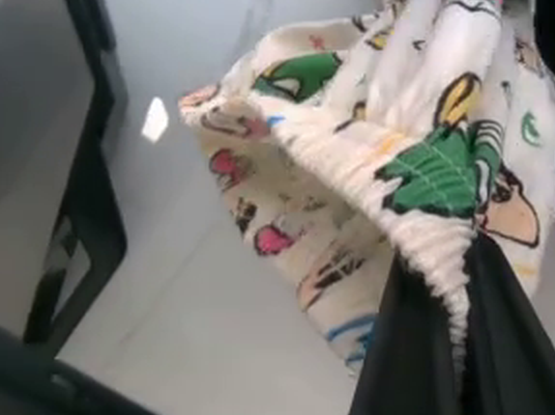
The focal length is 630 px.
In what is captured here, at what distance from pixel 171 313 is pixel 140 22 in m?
0.34

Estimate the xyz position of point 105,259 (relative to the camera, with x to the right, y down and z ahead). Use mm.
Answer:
(-133, 43, 527)

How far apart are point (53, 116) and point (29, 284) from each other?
14.1 centimetres

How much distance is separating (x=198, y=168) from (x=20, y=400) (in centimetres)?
49.5

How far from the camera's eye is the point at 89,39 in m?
0.45

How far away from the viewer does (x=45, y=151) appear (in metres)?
0.48

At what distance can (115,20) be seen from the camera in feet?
2.22

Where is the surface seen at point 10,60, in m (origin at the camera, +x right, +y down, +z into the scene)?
(-0.167, -0.093, 0.443)

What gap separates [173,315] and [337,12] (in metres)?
0.41

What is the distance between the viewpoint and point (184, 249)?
0.78m

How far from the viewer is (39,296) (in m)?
0.55

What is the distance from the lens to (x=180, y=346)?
827mm

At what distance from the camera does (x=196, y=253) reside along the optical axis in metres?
0.78

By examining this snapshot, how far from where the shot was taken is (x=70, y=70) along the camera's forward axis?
0.46m

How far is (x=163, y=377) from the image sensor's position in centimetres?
84.3

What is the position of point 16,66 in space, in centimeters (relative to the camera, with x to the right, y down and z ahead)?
(-16.4, -9.0, 44.6)

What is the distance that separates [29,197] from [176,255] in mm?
300

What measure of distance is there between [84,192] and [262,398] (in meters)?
0.47
